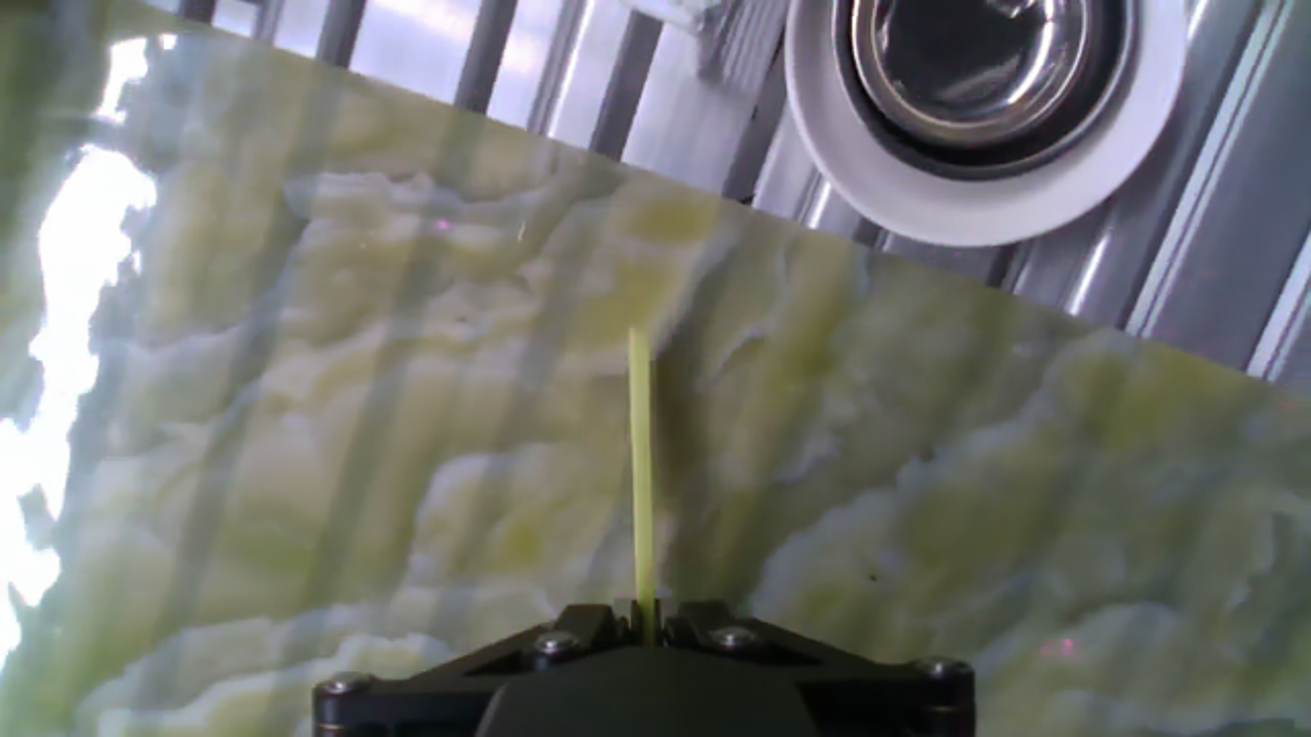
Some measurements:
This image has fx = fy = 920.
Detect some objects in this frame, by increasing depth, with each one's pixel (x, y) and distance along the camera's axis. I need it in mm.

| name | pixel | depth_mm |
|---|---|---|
| white plastic object | [900, 197] | 243 |
| metal bowl | [953, 89] | 249 |

